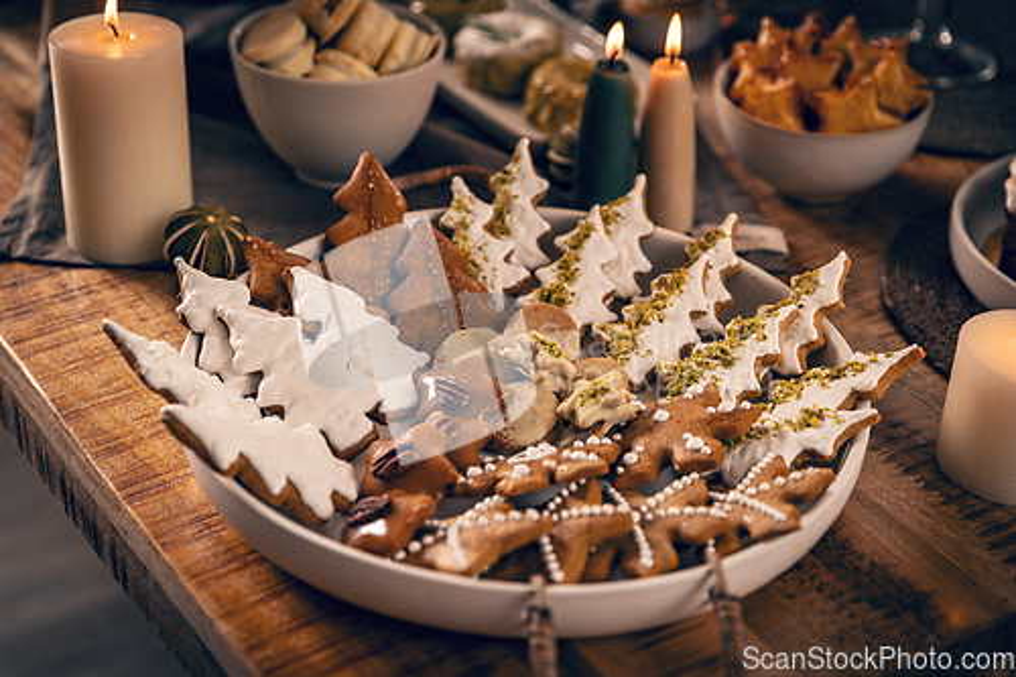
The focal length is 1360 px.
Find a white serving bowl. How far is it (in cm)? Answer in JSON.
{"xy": [813, 151], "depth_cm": 82.3}
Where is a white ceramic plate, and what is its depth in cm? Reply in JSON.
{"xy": [504, 594], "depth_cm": 56.2}
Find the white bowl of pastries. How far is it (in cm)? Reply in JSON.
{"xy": [819, 108], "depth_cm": 82.6}
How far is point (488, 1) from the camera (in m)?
1.005
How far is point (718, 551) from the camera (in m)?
0.583
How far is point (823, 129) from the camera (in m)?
0.826
